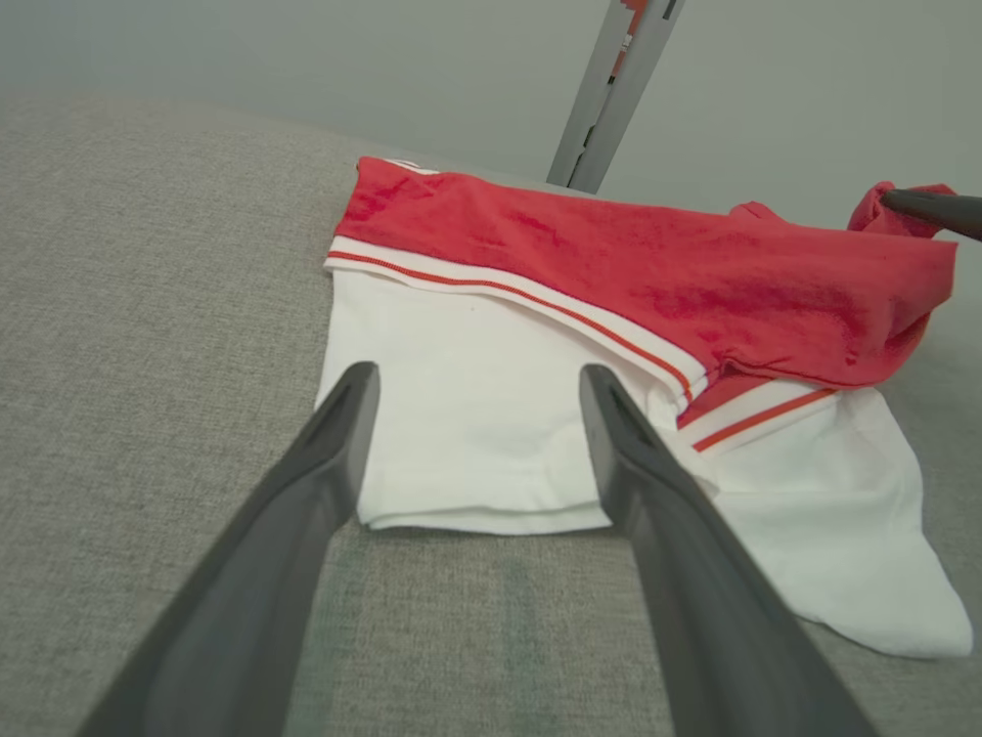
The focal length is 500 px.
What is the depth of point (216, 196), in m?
0.24
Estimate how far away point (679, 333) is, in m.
0.19
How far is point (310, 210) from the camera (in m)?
0.25
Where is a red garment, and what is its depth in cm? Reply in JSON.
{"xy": [785, 300], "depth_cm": 19.2}
